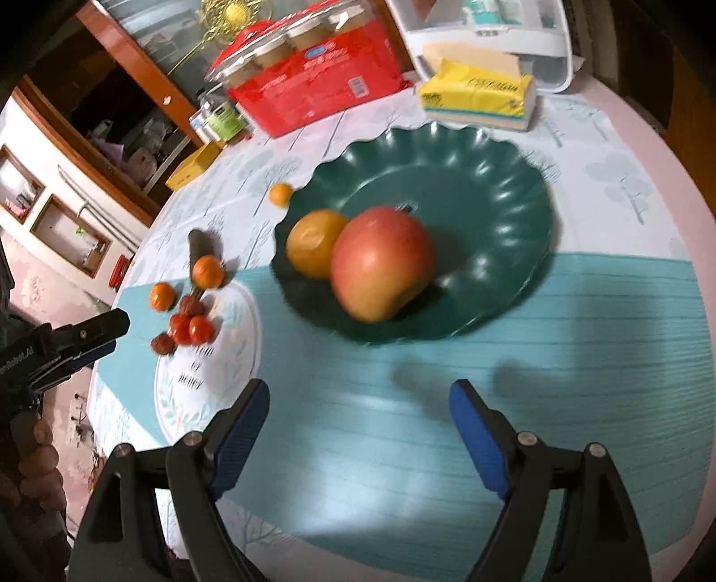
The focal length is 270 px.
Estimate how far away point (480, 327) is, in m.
0.164
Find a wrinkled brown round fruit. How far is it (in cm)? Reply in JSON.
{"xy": [162, 344], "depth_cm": 27.3}
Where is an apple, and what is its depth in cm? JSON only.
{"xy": [384, 253], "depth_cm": 13.9}
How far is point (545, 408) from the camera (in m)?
0.126
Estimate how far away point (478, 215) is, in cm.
19.4
